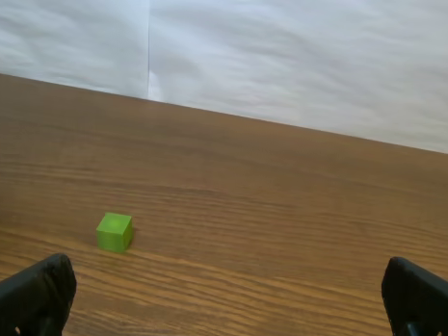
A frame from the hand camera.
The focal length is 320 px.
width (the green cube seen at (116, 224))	3.4 centimeters
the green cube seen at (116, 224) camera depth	31.2 centimeters
